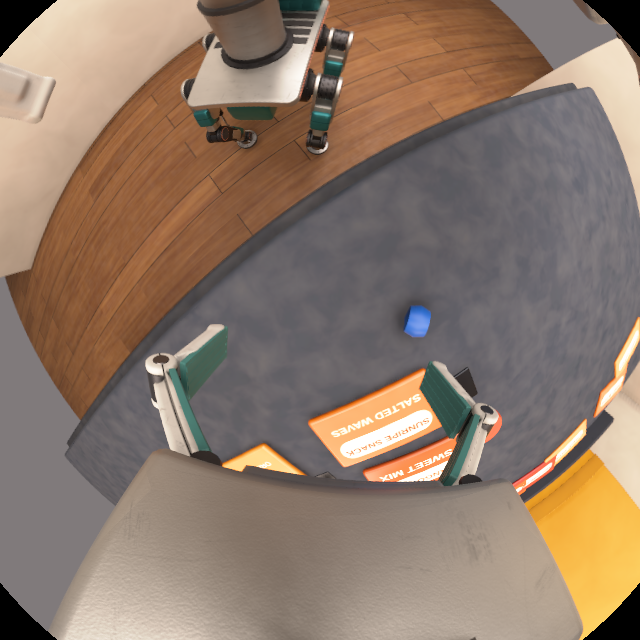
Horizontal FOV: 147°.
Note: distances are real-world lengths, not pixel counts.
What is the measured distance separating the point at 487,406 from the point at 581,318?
0.527 metres

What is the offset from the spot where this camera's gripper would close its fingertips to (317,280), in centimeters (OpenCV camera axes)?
(-0.9, -8.0, 15.7)

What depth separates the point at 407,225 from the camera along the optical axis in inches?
11.84

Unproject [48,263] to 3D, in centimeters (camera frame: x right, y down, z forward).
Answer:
(-211.5, -44.0, 107.0)

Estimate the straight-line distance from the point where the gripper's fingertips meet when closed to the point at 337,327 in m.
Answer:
0.178

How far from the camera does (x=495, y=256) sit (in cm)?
30.6

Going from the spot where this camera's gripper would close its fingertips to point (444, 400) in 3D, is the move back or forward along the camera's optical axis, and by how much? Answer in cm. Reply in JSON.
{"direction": "back", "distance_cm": 3.4}

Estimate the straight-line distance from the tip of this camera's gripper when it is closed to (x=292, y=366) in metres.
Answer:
0.206

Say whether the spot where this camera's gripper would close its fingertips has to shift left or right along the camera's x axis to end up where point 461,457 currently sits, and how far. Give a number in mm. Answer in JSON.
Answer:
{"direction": "right", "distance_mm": 50}

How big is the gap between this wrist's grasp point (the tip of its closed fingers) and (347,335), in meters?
0.183

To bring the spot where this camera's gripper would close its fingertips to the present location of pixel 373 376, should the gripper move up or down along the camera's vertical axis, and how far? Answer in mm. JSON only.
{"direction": "down", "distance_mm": 58}

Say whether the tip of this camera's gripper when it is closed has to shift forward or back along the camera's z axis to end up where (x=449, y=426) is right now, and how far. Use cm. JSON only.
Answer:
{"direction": "back", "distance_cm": 4.6}

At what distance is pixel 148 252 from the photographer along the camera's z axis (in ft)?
3.508

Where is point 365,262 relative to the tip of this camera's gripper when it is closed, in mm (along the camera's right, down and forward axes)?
(54, -103, 148)

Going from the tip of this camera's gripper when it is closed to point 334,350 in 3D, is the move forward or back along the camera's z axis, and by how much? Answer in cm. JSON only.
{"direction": "forward", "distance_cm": 18.7}

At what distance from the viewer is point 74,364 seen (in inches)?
52.28

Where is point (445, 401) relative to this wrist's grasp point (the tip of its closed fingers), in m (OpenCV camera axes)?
(0.071, 0.022, -0.035)

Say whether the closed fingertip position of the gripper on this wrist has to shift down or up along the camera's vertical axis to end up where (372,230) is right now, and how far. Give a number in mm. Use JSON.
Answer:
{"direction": "up", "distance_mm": 144}

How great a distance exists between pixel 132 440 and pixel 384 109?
60.85 inches

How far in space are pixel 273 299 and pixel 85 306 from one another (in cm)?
175.2
